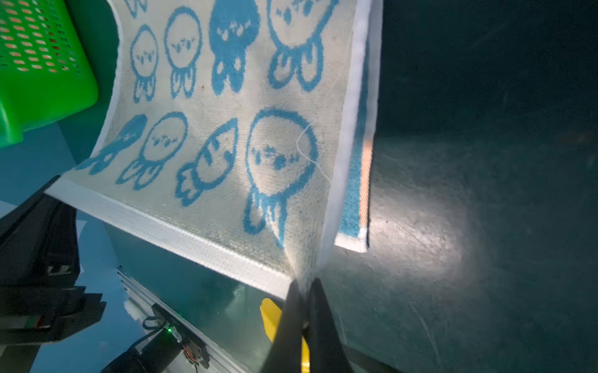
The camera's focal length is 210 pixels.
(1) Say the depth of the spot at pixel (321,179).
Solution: 112mm.
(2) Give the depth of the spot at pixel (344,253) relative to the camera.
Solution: 168mm.
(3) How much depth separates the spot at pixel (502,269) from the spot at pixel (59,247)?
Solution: 51mm.
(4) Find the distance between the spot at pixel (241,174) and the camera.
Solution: 130mm.
